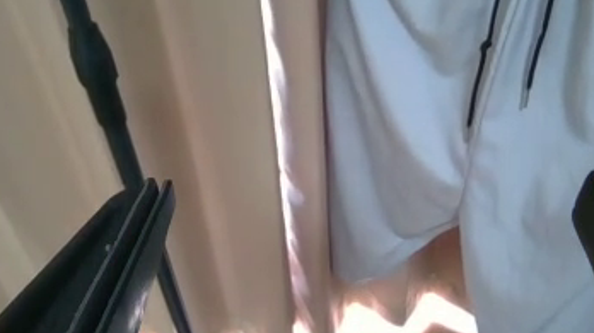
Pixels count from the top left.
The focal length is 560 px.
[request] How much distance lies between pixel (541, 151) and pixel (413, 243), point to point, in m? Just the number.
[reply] 0.319
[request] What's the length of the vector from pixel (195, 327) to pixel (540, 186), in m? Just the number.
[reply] 0.712
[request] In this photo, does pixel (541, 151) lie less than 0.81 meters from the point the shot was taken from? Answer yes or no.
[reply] Yes.
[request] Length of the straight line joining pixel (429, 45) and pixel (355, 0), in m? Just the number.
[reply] 0.086
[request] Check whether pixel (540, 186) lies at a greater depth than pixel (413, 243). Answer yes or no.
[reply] No.
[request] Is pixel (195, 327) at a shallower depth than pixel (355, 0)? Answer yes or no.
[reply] No.
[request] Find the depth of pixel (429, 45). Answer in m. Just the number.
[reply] 0.549
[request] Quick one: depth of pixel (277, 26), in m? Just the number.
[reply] 0.611
